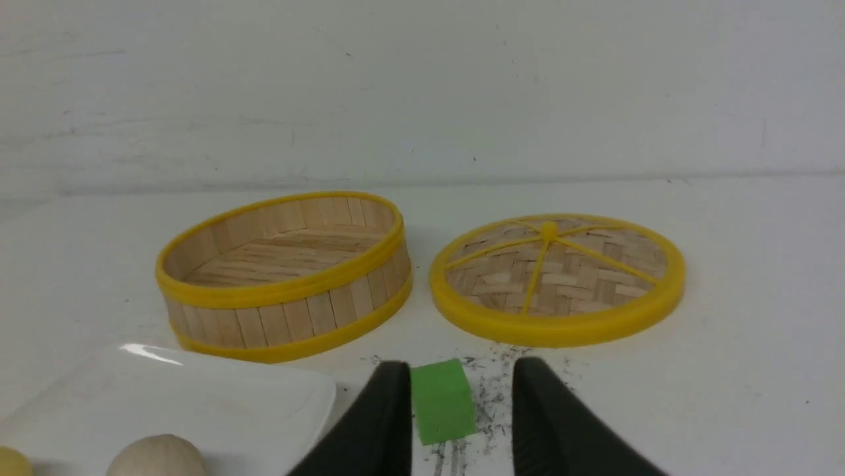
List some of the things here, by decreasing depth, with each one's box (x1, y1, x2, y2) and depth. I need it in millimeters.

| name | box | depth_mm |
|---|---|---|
| round bamboo basket | [156, 192, 412, 362] | 557 |
| brown round object | [446, 216, 667, 317] | 500 |
| yellow round object | [430, 214, 685, 348] | 487 |
| white plate | [0, 344, 336, 476] | 408 |
| green block | [411, 359, 477, 445] | 366 |

